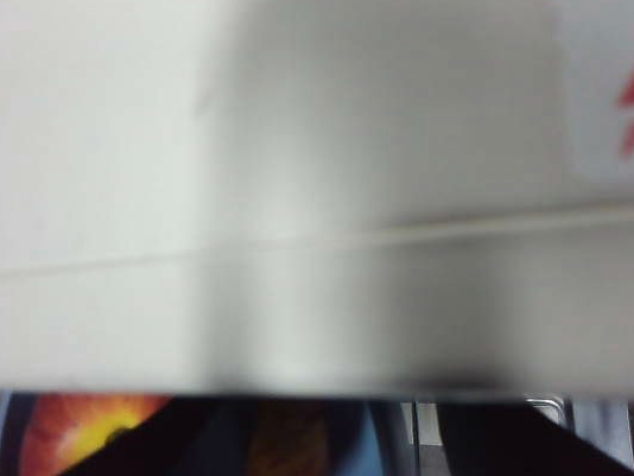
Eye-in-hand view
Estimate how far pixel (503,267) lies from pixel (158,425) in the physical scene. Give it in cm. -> I get 5.8 cm.
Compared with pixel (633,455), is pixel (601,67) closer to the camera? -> Yes.
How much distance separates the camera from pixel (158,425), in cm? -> That's 8.6 cm.
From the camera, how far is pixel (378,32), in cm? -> Somewhere near 7.6 cm.
